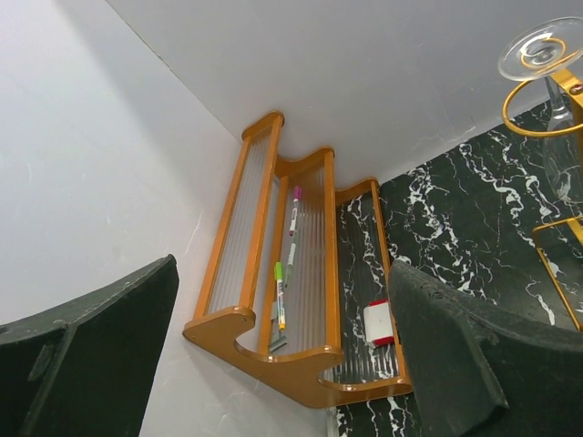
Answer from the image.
**What's the depth of the surface at (206, 55) in this frame in cm? Answer in a sentence.**
The camera is separated from the surface at (206, 55) by 68.7 centimetres.

**What's the depth of the surface at (242, 389) in this frame in cm? Answer in a sentence.**
The camera is separated from the surface at (242, 389) by 50.3 centimetres.

**What's the depth of the surface at (76, 251) in this frame in cm? Answer in a sentence.**
The camera is separated from the surface at (76, 251) by 38.9 centimetres.

**What's the depth of the surface at (40, 333) in this frame in cm? Answer in a sentence.**
The camera is separated from the surface at (40, 333) by 7.1 centimetres.

**What's the depth of the surface at (48, 236) in this frame in cm? Answer in a sentence.**
The camera is separated from the surface at (48, 236) by 37.1 centimetres.

**What's the depth of the surface at (153, 405) in this frame in cm? Answer in a sentence.**
The camera is separated from the surface at (153, 405) by 38.4 centimetres.

**I'm wondering how far the surface at (40, 333) is from the surface at (206, 55). I need it in cm. Answer in a sentence.**
The surface at (206, 55) and the surface at (40, 333) are 71.3 centimetres apart.

